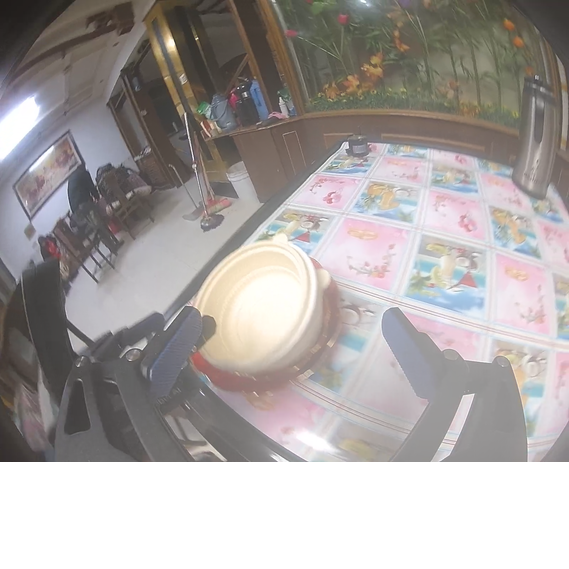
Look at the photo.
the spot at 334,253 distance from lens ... 35.3 centimeters
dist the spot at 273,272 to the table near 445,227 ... 30.7 centimeters
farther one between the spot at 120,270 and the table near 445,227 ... the spot at 120,270
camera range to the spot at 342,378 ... 20.9 centimeters
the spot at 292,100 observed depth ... 130.1 centimeters
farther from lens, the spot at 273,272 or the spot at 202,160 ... the spot at 202,160
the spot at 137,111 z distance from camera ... 239.5 centimeters
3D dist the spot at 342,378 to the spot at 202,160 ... 238.4 centimeters
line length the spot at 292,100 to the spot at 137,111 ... 294.9 centimeters
